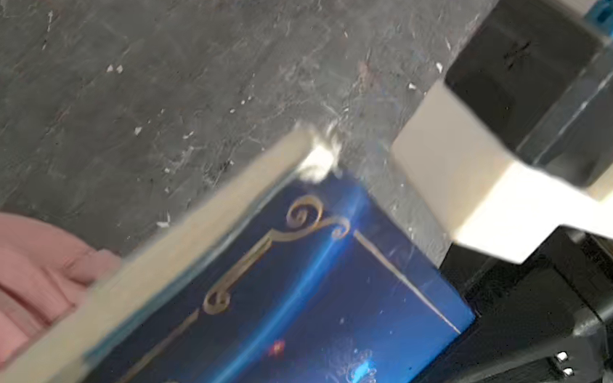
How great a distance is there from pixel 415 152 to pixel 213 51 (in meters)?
0.37

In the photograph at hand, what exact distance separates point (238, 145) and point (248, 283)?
1.087 feet

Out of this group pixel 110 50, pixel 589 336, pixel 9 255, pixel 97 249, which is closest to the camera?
pixel 589 336

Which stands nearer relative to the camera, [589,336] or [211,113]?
[589,336]

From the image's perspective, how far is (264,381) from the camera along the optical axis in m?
0.13

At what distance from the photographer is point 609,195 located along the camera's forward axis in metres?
0.10

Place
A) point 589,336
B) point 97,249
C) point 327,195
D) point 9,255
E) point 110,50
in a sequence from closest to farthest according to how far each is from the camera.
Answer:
point 327,195
point 589,336
point 9,255
point 97,249
point 110,50

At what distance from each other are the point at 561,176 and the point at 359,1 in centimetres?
46.4

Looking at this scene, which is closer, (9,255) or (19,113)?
(9,255)

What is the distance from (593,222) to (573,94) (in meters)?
0.04

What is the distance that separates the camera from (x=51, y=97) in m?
0.39

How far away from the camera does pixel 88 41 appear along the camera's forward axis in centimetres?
41.0

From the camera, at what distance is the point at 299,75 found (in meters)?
0.47

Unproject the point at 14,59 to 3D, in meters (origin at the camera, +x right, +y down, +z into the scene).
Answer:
(-0.223, -0.094, 0.386)

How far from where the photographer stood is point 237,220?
98 mm

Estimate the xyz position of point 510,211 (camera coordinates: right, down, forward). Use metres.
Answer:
(0.041, 0.004, 0.096)

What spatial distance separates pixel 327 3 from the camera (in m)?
0.50

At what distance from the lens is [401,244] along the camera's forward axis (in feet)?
0.40

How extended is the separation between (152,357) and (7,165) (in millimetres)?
320

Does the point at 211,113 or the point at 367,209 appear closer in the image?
the point at 367,209

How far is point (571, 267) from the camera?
14.6cm

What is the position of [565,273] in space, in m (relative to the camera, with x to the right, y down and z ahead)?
(0.080, 0.023, 0.145)

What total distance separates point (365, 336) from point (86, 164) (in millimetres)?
312
